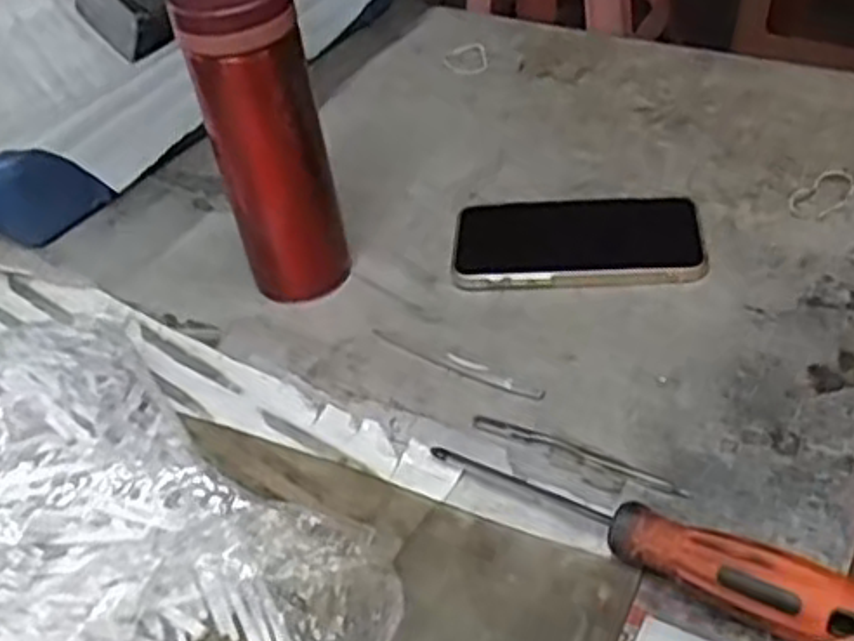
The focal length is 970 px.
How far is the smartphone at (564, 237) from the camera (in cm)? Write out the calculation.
Edge pixels: (452, 249), (702, 237)
Real size parallel to the image plane ≈ 15.1 cm
Apparent size = √((702 - 452)² + (249 - 237)²) = 250 px
Depth = focal length · real size / apparent size = 970 · 15.1 / 250 = 58.6 cm
